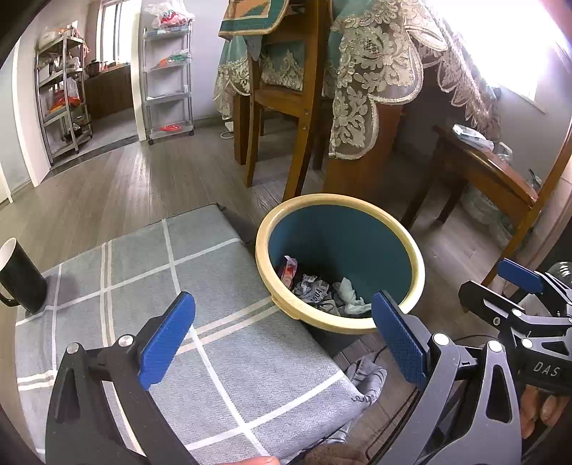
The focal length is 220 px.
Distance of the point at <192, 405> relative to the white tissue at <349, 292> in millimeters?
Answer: ~396 millimeters
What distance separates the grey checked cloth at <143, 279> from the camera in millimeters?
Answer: ~272 millimeters
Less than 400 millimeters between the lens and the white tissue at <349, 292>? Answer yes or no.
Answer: no
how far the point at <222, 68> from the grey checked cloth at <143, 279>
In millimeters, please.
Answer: ~888 millimeters
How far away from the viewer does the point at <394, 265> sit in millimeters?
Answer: ~356 millimeters
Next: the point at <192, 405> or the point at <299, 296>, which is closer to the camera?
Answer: the point at <192, 405>
